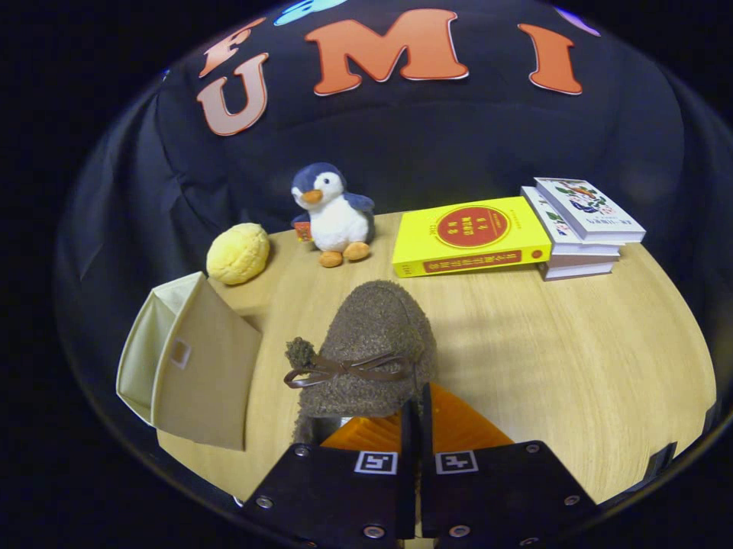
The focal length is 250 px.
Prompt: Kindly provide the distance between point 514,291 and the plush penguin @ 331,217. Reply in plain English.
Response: Estimated: 36.1 centimeters.

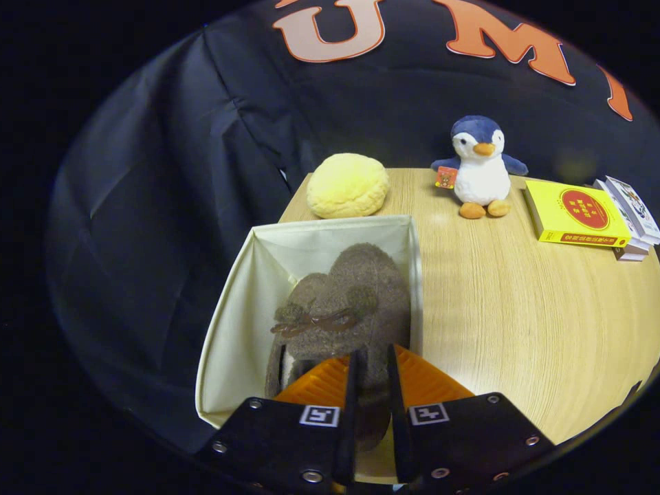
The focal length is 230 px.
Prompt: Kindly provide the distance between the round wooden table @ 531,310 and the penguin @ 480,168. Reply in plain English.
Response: Estimated: 30.0 centimeters.

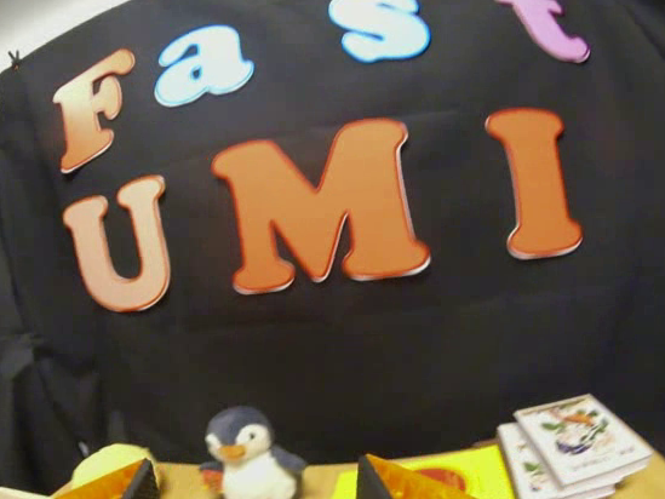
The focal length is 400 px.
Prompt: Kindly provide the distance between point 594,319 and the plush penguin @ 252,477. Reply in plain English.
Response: Estimated: 73.5 centimeters.

